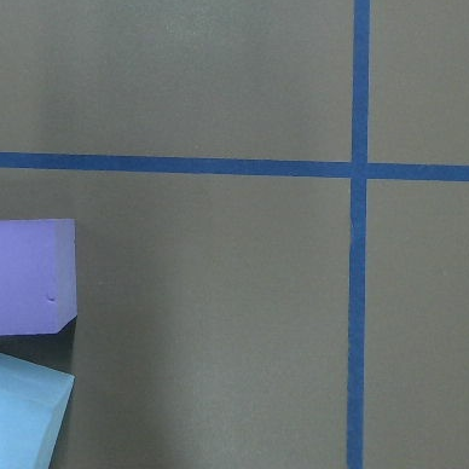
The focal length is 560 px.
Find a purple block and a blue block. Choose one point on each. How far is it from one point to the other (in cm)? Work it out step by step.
Purple block: pixel (7, 270), depth ≈ 29.9 cm
Blue block: pixel (3, 411), depth ≈ 29.5 cm
Gap in the image plane ≈ 7.4 cm
Depth gap = 29.9 − 29.5 = 0.4 cm
Distance = √(gap in the image plane² + depth gap²) = √(7.4² + 0.4²) = 7.4 cm
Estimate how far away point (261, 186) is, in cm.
35.9
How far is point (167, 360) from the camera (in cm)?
35.3
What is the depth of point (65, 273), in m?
0.324
